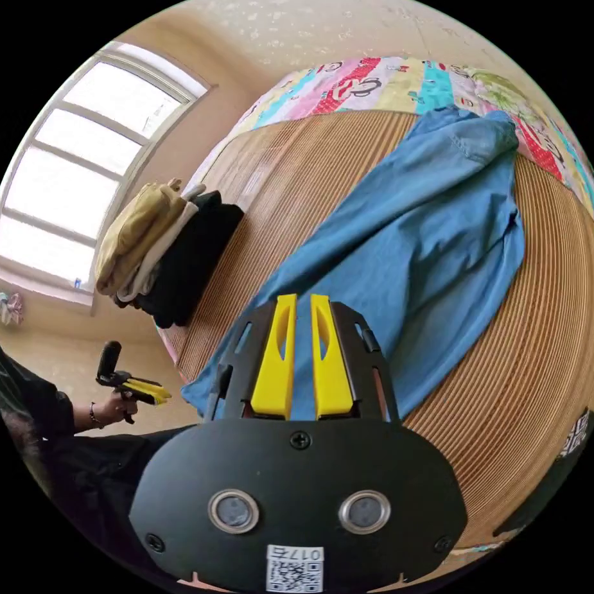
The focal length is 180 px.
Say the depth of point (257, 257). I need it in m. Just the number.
0.340
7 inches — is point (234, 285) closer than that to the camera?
no
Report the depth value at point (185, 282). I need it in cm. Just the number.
36.9
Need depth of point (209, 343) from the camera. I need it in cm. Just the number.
36.1
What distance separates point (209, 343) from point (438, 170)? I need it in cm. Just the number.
54.0
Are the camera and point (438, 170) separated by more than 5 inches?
yes
